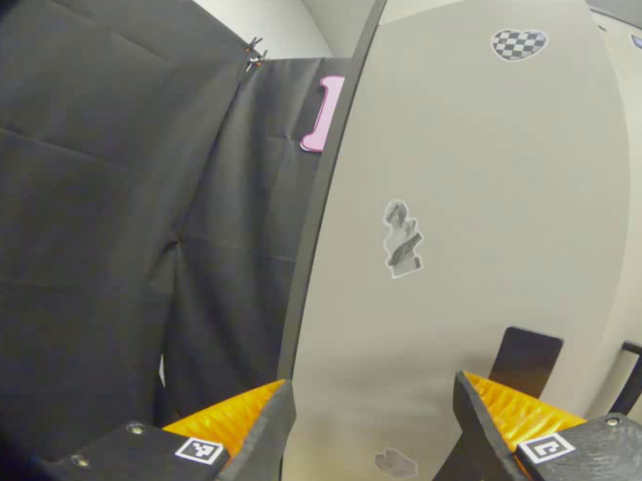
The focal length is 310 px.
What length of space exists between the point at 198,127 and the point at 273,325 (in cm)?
85.5

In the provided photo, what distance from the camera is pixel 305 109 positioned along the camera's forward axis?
1028 mm

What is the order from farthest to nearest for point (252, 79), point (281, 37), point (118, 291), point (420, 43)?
1. point (281, 37)
2. point (252, 79)
3. point (118, 291)
4. point (420, 43)

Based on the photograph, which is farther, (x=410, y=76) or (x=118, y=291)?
(x=118, y=291)

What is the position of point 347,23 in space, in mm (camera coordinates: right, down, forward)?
(127, -2119, 2021)

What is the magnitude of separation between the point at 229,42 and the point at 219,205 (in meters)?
0.82

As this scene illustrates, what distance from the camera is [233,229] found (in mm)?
1025

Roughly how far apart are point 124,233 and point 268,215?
0.50m

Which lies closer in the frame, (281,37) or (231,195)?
(231,195)

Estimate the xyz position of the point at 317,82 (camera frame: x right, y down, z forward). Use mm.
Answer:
(-37, -683, 1032)

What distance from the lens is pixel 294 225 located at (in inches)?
38.50

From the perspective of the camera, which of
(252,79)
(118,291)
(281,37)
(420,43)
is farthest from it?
(281,37)

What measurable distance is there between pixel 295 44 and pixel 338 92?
1.51 metres

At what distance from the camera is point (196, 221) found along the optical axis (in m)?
1.05

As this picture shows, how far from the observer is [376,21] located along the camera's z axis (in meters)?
0.34

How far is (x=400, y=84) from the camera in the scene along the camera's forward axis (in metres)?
0.28

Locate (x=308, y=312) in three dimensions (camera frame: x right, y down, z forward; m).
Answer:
(-0.016, 0.088, 0.324)

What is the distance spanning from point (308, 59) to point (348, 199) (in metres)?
1.11

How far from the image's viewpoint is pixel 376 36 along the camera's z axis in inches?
13.54

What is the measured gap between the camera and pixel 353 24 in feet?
6.62

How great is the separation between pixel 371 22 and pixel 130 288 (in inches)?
40.72

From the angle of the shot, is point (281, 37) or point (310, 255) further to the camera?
point (281, 37)

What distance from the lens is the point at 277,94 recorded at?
3.527 ft
